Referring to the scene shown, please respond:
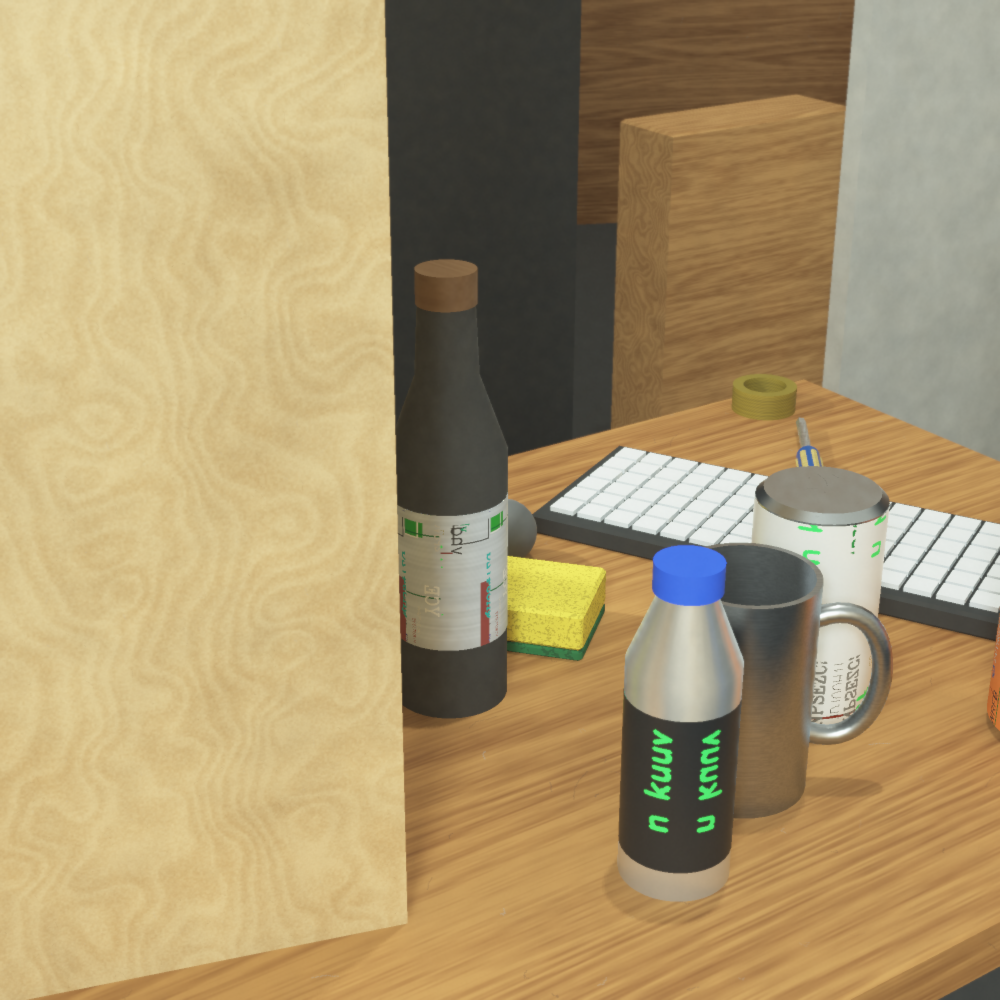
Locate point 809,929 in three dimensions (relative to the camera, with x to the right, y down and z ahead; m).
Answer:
(0.132, 0.183, 0.725)

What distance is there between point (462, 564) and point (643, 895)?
190mm

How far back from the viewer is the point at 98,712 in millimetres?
643

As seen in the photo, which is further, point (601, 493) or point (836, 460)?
point (836, 460)

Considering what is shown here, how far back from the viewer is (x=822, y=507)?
2.705ft

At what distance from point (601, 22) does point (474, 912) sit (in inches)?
133.22

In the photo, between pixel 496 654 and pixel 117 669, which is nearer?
pixel 117 669

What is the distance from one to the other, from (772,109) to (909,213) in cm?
23.5

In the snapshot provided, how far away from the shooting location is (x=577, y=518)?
3.505 feet

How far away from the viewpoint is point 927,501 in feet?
3.697

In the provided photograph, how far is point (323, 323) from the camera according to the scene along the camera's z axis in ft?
1.999

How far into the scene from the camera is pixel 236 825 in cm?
68.2

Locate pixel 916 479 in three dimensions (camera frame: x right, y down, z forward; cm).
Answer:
(28.3, -1.4, 116.0)

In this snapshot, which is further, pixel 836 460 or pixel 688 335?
pixel 688 335

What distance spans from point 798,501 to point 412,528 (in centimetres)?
18.9

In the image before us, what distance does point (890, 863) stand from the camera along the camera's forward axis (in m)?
0.767

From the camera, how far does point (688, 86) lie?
3.965 metres
